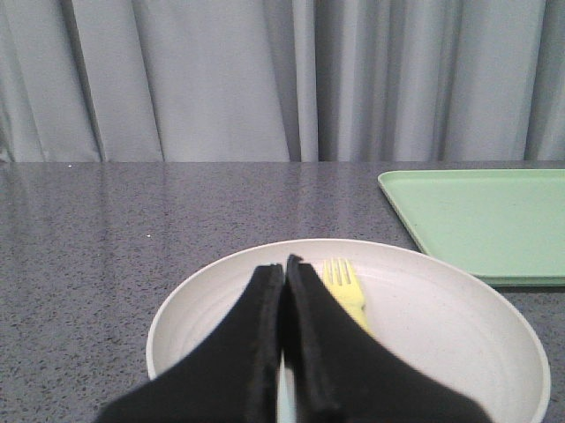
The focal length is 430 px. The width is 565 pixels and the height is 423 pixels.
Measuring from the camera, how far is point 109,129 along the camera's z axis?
2.143 ft

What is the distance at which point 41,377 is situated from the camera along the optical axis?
0.772ft

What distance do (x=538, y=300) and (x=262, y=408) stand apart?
0.302 metres

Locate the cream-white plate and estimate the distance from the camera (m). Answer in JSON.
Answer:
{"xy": [459, 308], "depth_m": 0.271}

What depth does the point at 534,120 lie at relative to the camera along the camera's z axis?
2.156 ft

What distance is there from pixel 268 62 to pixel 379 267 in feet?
1.314

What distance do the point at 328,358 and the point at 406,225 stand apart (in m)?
0.344

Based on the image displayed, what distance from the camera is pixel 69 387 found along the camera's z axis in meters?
0.229

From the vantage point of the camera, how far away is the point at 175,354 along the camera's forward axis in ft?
0.759

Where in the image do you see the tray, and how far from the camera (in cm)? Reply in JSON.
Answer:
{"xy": [485, 221], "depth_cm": 42.3}

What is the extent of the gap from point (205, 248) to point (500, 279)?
9.21 inches

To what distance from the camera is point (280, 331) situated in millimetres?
101

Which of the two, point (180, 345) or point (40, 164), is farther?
point (40, 164)

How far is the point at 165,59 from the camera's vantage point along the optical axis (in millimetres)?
626

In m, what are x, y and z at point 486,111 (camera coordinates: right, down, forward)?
(0.300, -0.119, 0.644)

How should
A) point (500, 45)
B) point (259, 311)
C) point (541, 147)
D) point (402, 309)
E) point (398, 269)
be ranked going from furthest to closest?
point (541, 147)
point (500, 45)
point (398, 269)
point (402, 309)
point (259, 311)

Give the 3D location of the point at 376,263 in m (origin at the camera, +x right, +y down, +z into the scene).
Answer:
(0.068, 0.052, 0.316)

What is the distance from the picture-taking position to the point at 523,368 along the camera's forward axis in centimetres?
21.4

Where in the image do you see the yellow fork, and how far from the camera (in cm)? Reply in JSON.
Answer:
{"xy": [344, 285], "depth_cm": 30.0}

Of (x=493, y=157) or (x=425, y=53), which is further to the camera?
(x=493, y=157)
